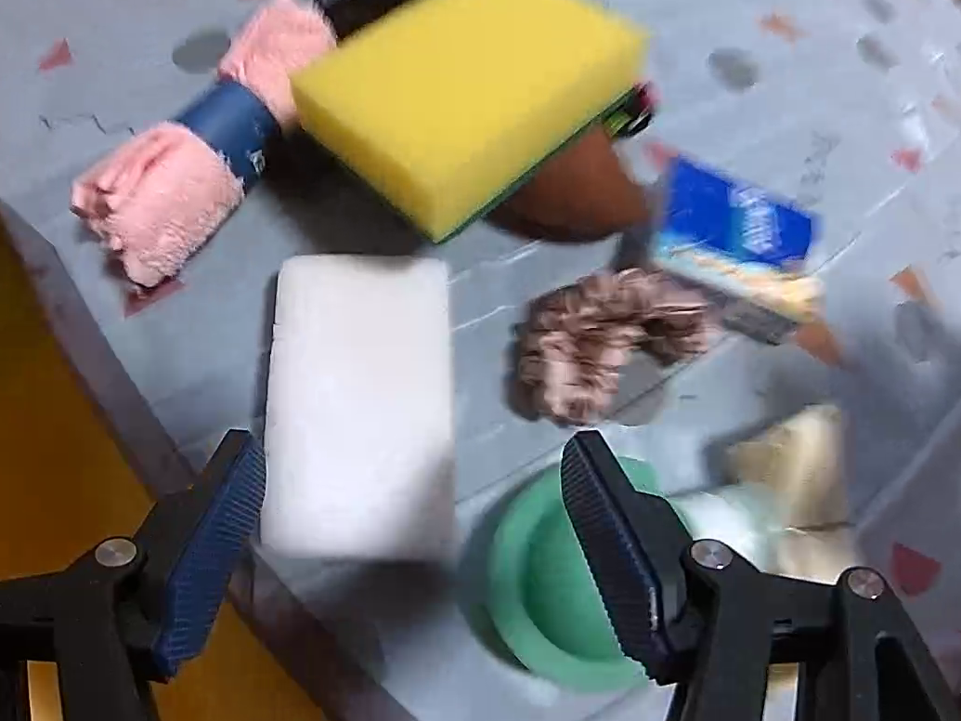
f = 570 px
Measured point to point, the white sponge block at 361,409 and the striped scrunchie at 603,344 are 8.1 cm apart.
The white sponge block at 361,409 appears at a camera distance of 16.5 cm.
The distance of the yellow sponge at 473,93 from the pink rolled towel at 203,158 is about 9.3 cm.
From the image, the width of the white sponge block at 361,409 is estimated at 5.7 cm.
